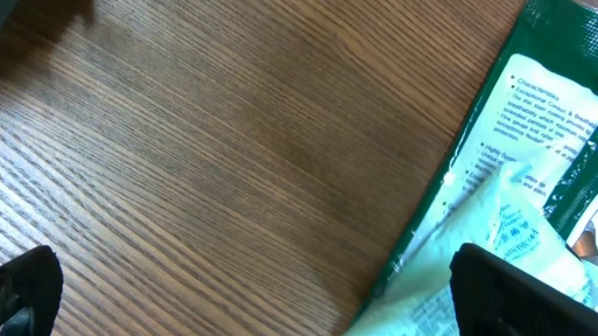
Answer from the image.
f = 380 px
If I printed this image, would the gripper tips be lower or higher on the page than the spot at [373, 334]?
Higher
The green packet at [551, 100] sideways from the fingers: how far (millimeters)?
141 millimeters right
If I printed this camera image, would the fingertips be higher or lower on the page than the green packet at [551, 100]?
Lower
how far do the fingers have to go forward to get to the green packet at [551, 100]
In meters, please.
About 0.098 meters
